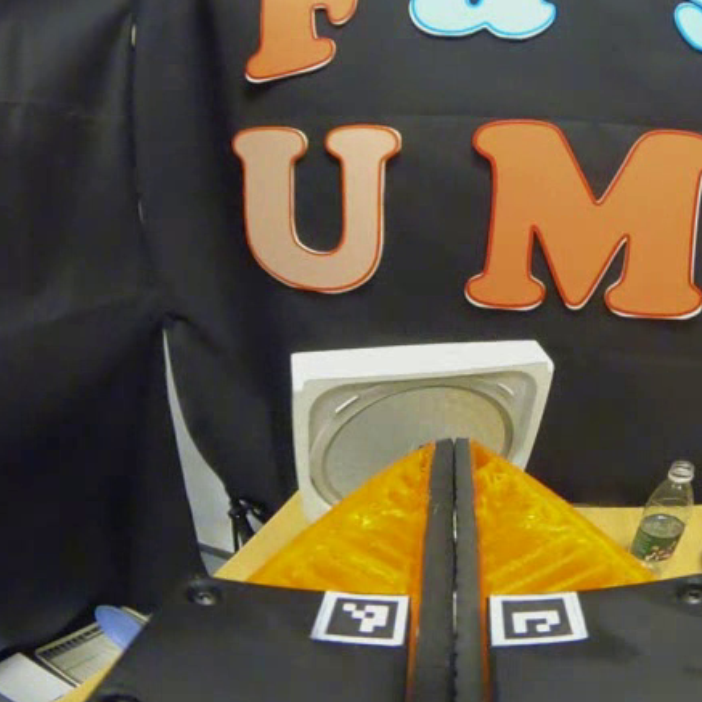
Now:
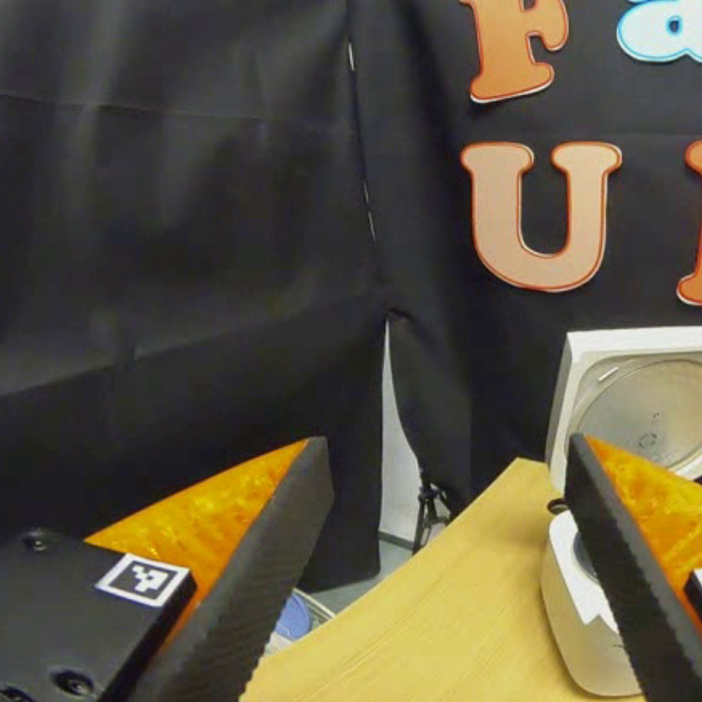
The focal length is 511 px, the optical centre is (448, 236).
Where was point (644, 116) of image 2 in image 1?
[432, 96]
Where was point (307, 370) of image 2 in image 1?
[70, 384]
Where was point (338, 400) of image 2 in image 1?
[115, 414]
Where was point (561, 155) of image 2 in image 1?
[335, 139]
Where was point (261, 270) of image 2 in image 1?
[11, 272]
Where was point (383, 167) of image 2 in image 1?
[153, 156]
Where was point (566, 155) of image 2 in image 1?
[341, 139]
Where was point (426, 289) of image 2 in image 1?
[209, 291]
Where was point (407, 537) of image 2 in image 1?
[225, 548]
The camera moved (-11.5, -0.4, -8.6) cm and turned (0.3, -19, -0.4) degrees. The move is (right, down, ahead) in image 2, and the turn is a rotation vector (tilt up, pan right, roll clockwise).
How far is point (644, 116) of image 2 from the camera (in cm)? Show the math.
Same point in image 1: (432, 96)
Lens distortion: too large to triangulate
Depth by eye ≈ 80.1 cm
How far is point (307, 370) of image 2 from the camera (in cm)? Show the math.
Same point in image 1: (70, 384)
Lens distortion: too large to triangulate
Depth by eye ≈ 88.2 cm
